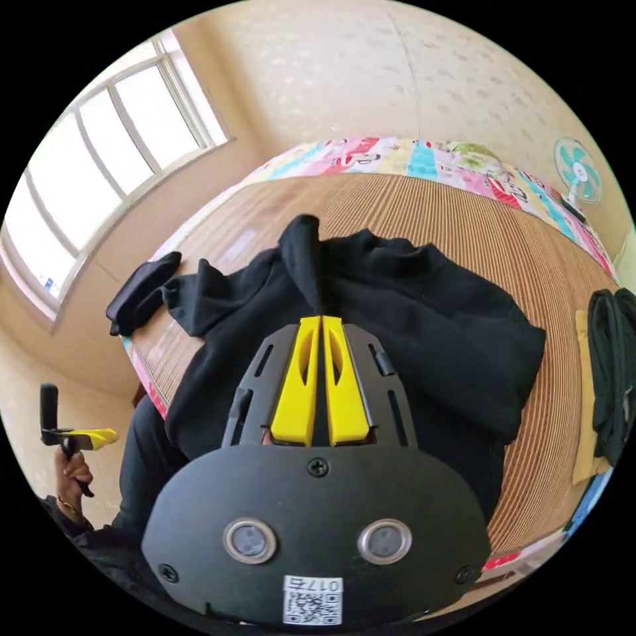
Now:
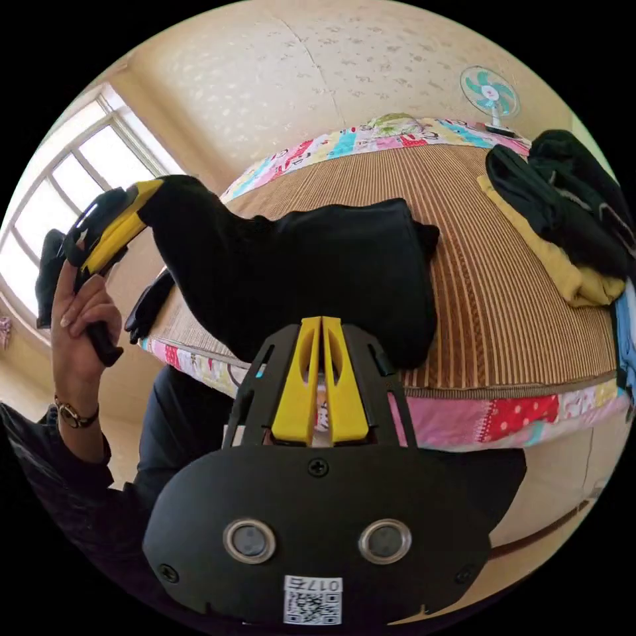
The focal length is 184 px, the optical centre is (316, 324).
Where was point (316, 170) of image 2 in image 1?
[391, 185]
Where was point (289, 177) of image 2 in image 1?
[353, 181]
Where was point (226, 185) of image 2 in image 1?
[265, 158]
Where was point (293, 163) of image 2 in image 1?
[357, 161]
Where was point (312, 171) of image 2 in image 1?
[386, 183]
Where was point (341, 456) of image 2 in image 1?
on the gripper
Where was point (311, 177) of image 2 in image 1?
[389, 196]
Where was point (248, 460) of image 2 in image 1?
on the gripper
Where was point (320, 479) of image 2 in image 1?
on the gripper
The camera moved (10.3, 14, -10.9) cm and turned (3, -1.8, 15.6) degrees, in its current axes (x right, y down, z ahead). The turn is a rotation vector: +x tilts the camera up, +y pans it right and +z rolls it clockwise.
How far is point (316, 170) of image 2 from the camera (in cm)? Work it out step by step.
Match in image 1: (391, 185)
Lens distortion: too large to triangulate
Estimated depth ≈ 46.4 cm
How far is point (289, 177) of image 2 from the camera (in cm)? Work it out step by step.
Match in image 1: (353, 181)
Lens distortion: too large to triangulate
Estimated depth ≈ 51.7 cm
